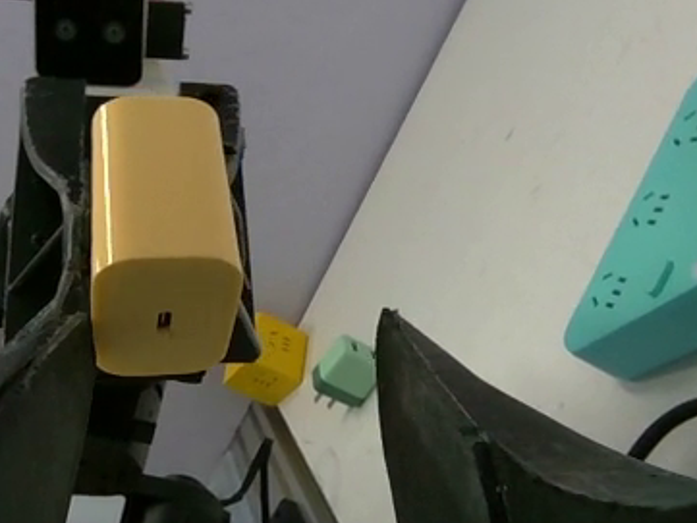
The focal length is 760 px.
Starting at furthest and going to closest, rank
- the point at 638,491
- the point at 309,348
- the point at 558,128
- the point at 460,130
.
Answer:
the point at 309,348 → the point at 460,130 → the point at 558,128 → the point at 638,491

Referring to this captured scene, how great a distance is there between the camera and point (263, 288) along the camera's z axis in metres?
0.795

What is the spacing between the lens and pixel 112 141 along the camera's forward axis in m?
0.144

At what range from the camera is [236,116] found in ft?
0.845

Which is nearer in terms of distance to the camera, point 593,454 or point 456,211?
point 593,454

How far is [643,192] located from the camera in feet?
1.235

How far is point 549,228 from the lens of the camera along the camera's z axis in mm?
489

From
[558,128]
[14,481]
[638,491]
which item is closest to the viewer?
[638,491]

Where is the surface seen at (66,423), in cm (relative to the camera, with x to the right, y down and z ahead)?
(-4.7, 2.7, 12.3)

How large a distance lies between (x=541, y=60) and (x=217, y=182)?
0.498 metres

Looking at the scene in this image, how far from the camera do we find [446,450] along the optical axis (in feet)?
0.297

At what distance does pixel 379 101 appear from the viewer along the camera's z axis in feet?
2.593

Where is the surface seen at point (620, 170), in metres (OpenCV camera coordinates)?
(0.154, -0.052, 0.452)

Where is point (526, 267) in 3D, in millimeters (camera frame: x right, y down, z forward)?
(110, 3, 493)

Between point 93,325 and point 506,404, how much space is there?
8.0 cm

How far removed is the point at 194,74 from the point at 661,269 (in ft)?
1.703

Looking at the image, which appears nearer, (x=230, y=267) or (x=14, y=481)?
(x=14, y=481)

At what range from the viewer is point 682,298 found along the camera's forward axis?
316 mm

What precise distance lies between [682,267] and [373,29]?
0.523 m

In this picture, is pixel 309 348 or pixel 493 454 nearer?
pixel 493 454

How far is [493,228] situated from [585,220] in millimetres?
95

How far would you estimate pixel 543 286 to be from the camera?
46.8cm

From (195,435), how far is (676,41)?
0.589m
